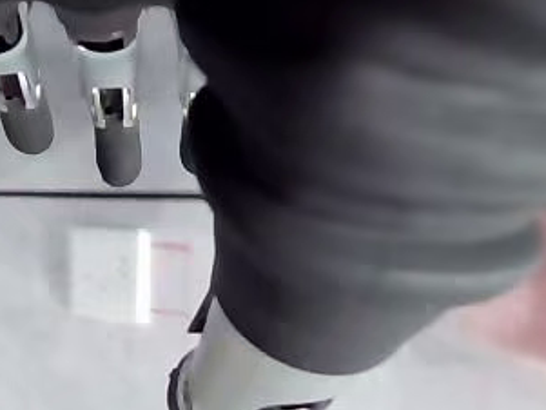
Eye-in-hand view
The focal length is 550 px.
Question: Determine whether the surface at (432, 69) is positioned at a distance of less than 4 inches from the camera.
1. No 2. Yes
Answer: 2.

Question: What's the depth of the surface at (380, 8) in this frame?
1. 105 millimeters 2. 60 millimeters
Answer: 2.

